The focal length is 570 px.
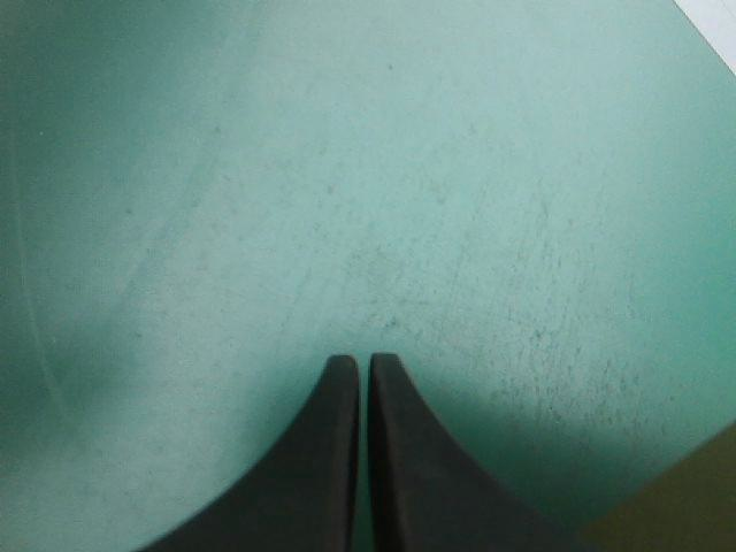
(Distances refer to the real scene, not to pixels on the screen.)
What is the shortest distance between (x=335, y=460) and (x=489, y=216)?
12.05 inches

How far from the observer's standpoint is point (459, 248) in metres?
0.350

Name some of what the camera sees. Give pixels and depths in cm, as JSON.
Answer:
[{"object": "teal-green cover", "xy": [460, 207], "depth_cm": 35.5}]

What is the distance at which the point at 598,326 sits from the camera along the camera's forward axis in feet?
1.348

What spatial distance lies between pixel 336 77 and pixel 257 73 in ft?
0.156

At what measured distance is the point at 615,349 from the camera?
16.46 inches

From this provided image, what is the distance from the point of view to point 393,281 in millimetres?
320

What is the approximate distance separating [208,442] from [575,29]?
1.302ft

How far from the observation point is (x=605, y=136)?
17.65 inches

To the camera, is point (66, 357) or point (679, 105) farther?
point (679, 105)

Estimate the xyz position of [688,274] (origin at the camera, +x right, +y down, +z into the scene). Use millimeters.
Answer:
(273, 22, 484)

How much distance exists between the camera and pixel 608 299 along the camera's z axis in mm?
422

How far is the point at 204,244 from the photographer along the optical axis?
0.868 ft

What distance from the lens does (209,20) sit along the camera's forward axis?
0.283m

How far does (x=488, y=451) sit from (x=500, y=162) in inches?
7.23

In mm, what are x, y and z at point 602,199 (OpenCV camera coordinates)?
(181, -37, 435)

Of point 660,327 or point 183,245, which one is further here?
point 660,327

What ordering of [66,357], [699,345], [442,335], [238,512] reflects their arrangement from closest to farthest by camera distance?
1. [238,512]
2. [66,357]
3. [442,335]
4. [699,345]
